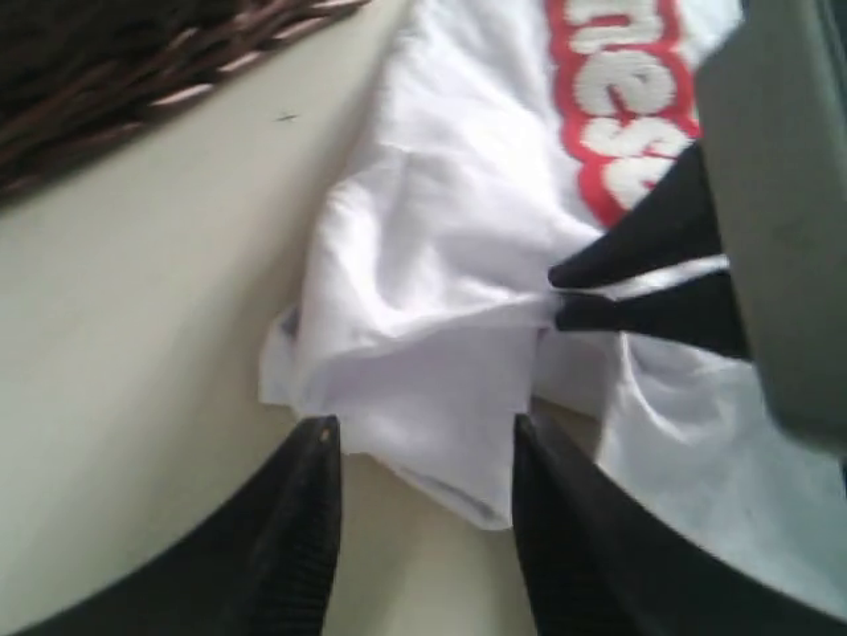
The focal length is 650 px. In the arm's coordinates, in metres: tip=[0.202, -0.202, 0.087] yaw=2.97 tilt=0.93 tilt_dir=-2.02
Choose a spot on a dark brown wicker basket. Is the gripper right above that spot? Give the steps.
Dark brown wicker basket: at (93, 69)
Going straight down, the gripper lands at: (311, 548)
Gap right in the picture: about -0.095 m
Gap up in the picture: about 0.149 m
Picture right, in the arm's axes = (cos(yaw), sin(yaw)) = (cos(2.97), sin(2.97)) = (-0.985, 0.171)
Picture up, in the arm's axes = (-sin(yaw), cos(yaw)) = (-0.171, -0.985)
Move = gap right * picture right + gap up * picture up = -0.095 * (-0.985, 0.171) + 0.149 * (-0.171, -0.985) = (0.068, -0.163) m
Target = tip + move = (0.202, -0.202) + (0.068, -0.163) = (0.270, -0.365) m
Length of the move = sqrt(0.068^2 + (-0.163)^2) = 0.177 m
Lined up (within 0.02 m)? 0.177 >= 0.02, so no
